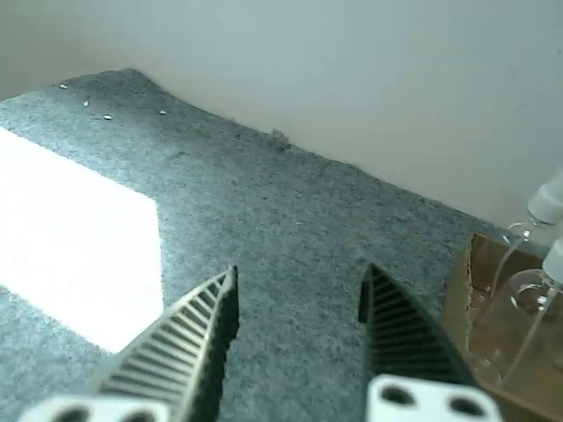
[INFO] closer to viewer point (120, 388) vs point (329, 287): Point (120, 388)
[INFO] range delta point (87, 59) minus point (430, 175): 133 millimetres
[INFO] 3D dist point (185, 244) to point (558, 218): 281 millimetres
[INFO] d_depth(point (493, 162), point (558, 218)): 169 millimetres
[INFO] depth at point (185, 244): 342 millimetres
